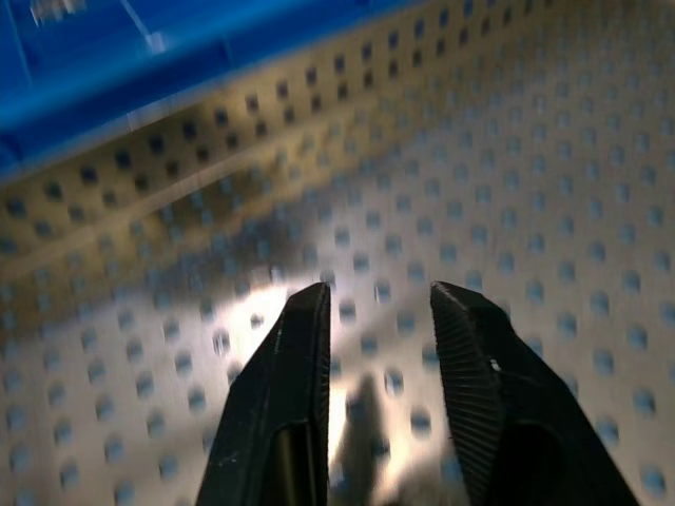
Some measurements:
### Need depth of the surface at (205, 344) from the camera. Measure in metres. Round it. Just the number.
0.14

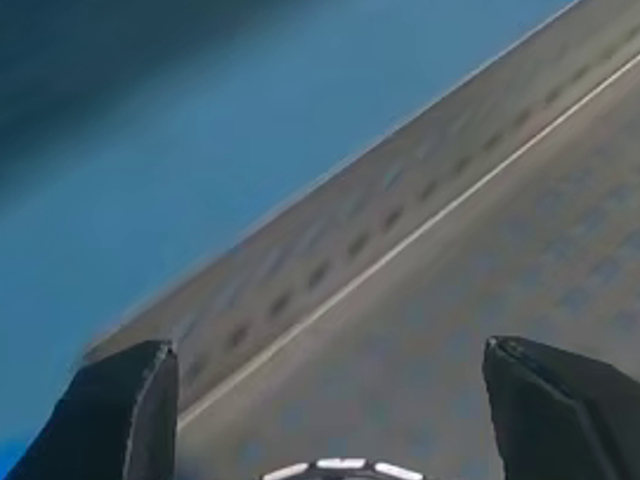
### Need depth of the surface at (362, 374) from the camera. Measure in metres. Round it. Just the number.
0.25

